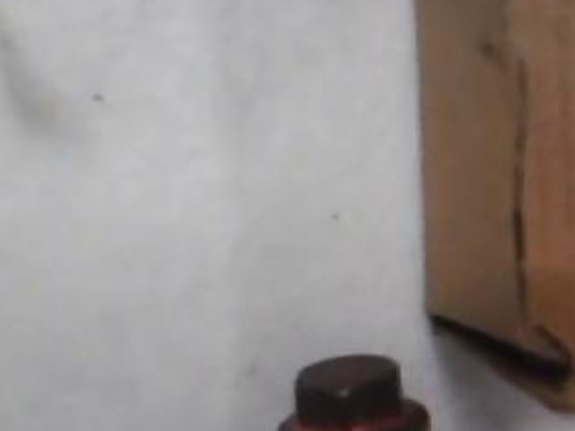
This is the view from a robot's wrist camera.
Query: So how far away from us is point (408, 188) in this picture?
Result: 13.2cm.
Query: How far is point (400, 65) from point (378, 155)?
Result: Roughly 1.3cm.
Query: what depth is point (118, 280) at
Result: Its depth is about 12.4cm.
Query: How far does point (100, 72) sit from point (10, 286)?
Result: They're about 3.0cm apart.
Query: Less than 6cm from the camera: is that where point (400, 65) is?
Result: No.
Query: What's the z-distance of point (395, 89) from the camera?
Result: Point (395, 89) sits about 13.1cm away.
